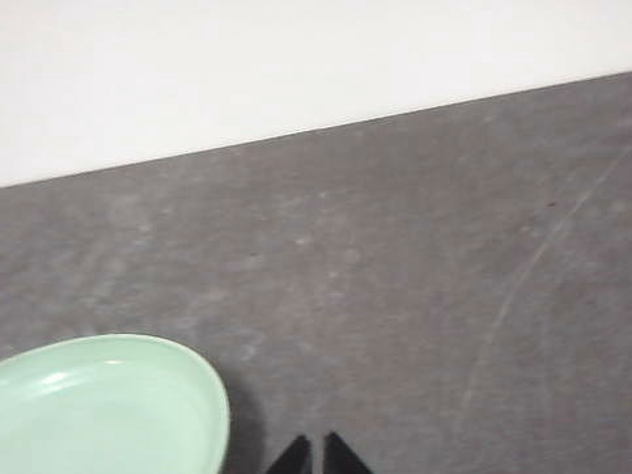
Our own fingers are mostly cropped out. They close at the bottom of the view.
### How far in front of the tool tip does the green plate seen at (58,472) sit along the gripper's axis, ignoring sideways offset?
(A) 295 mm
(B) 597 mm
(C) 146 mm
(C) 146 mm

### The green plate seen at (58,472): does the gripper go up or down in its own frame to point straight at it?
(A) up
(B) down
(B) down

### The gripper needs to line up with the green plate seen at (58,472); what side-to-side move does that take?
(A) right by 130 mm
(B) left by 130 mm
(B) left by 130 mm

